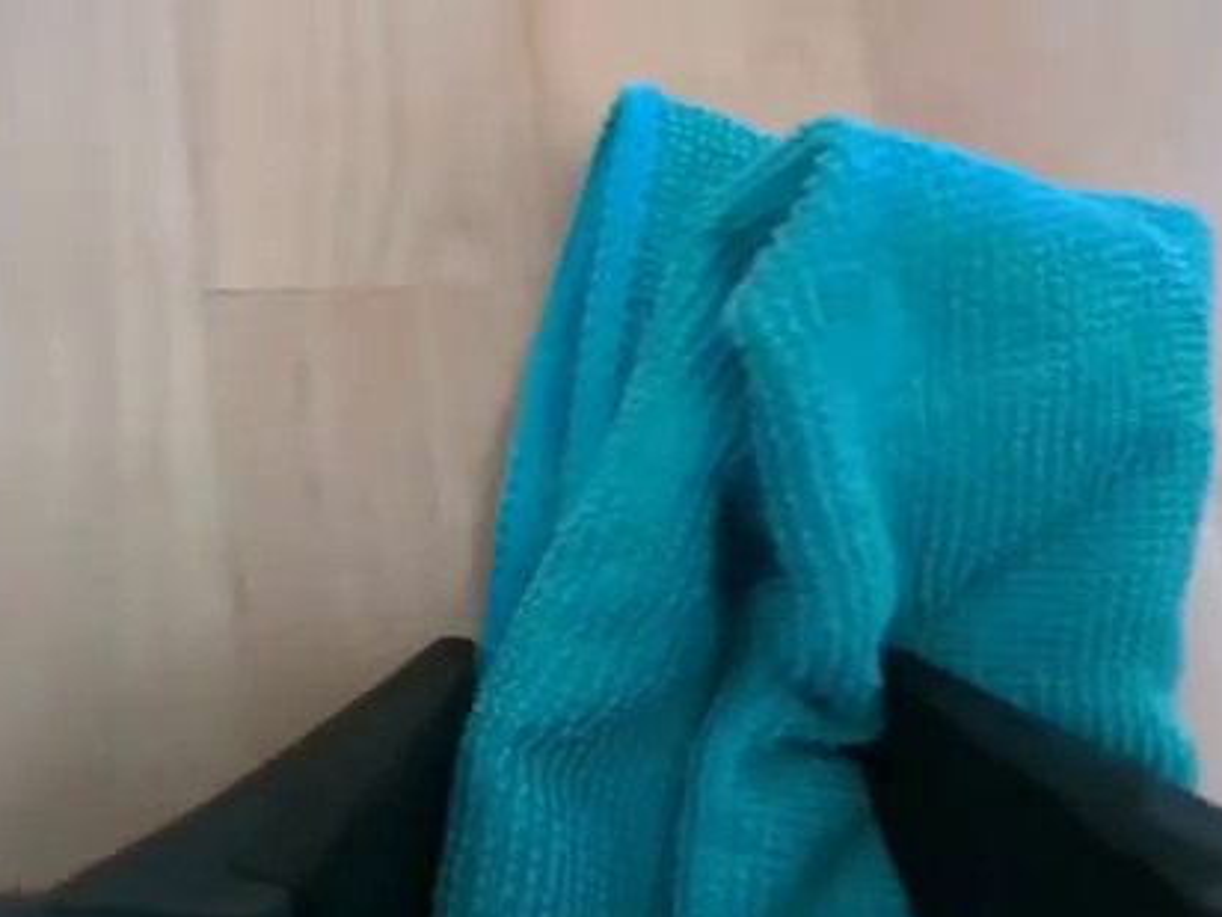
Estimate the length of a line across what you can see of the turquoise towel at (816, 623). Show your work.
Actual size ≈ 7.1 cm
Edge pixels: (490, 570), (1175, 683)
Size in the image = sqrt((1175 - 490)^2 + (683 - 570)^2) = 694 px
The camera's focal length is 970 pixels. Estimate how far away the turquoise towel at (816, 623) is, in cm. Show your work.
Depth = focal length * actual size / size in the image = 970 * 7.1 / 694 = 9.9 cm
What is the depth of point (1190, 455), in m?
0.10
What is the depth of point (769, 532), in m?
0.09
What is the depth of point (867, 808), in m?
0.10
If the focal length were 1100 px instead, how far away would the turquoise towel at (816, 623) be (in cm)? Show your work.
Depth = focal length * actual size / size in the image = 1100 * 7.1 / 694 = 11.3 cm
